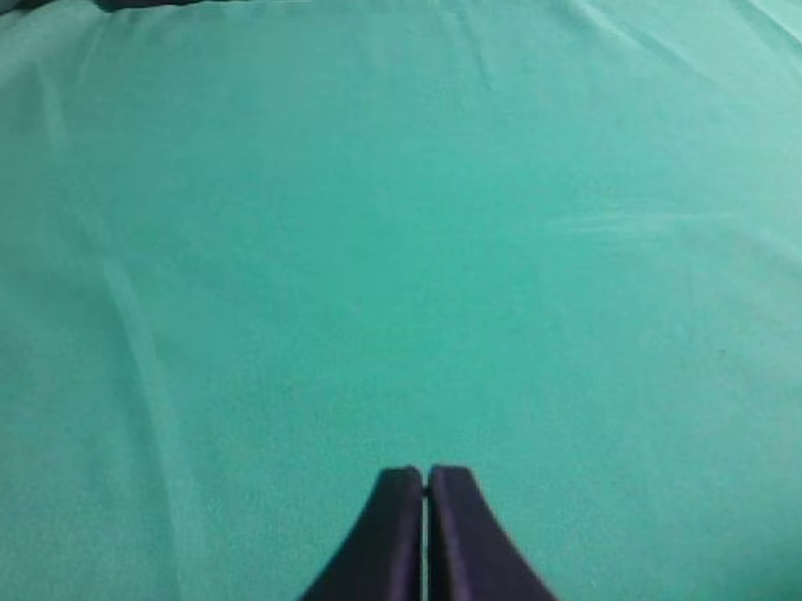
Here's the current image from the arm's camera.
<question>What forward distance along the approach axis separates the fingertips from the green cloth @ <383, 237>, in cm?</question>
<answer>27.4 centimeters more.</answer>
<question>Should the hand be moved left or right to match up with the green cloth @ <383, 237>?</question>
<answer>Left for the green cloth @ <383, 237>.</answer>
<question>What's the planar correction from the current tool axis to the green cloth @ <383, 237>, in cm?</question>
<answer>Move 1.9 centimeters to the left and 2.7 centimeters down.</answer>
